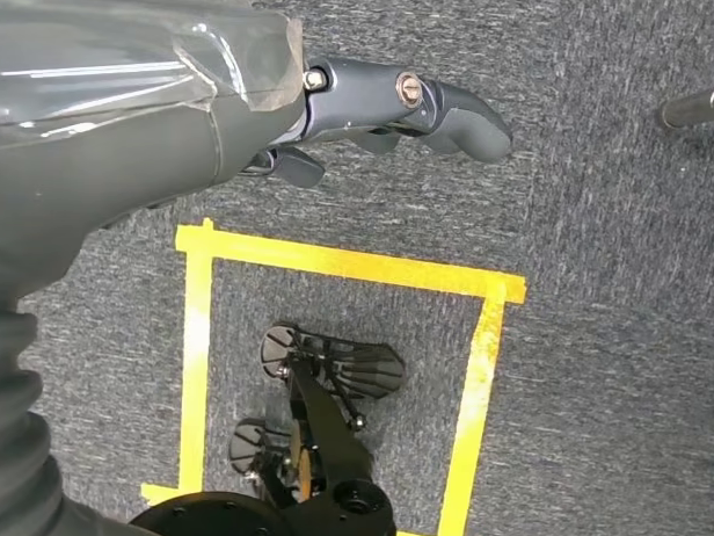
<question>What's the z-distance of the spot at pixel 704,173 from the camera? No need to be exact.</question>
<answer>0.55 m</answer>
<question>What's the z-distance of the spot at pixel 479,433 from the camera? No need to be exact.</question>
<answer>0.63 m</answer>
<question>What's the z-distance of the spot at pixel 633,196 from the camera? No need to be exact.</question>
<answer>0.55 m</answer>
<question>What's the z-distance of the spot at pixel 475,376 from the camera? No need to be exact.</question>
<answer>0.61 m</answer>
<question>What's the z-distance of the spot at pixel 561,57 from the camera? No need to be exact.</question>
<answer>0.53 m</answer>
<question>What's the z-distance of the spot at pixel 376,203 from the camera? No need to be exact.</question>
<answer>0.57 m</answer>
